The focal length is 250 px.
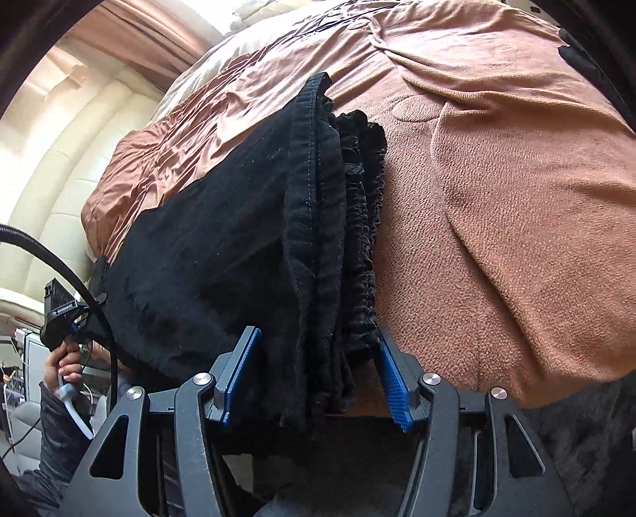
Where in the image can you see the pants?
(198, 238)

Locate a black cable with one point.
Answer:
[47,254]

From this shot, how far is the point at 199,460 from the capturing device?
43 mm

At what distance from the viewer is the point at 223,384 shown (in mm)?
73

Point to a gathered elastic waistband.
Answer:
[357,198]

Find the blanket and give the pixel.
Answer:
(496, 198)
